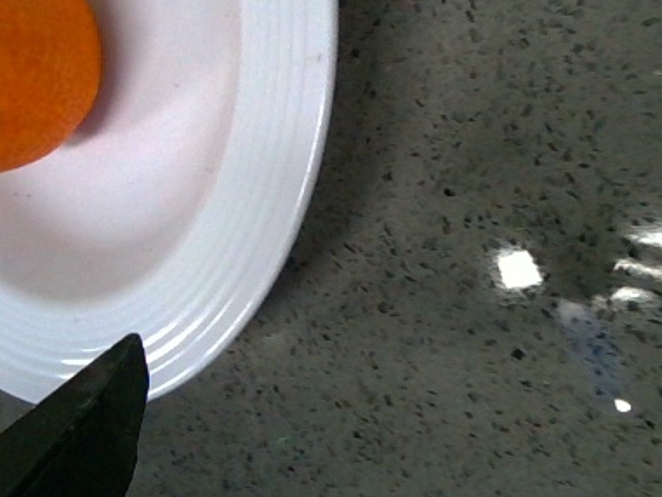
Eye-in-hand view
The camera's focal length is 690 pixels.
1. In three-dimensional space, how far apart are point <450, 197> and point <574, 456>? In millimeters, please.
About 67 mm.
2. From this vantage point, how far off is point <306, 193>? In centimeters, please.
Somewhere near 14.9 cm.
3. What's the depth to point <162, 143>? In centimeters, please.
Looks like 20.5 cm.
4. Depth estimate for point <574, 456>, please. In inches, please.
Looks like 6.4 in.
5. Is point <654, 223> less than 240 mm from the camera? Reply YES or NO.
YES
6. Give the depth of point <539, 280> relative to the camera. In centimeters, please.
That's 15.9 cm.
